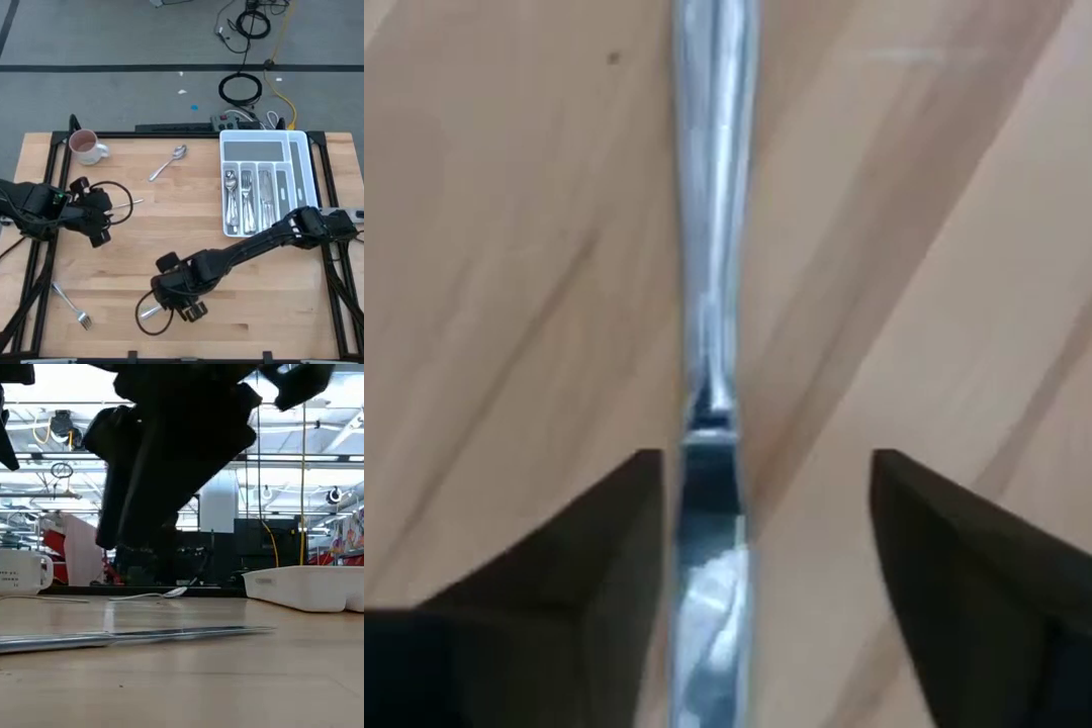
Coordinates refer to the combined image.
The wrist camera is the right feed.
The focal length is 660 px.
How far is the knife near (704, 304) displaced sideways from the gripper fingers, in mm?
It's 10 millimetres left.
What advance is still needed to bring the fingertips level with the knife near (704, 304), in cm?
I'd say 4.9 centimetres.
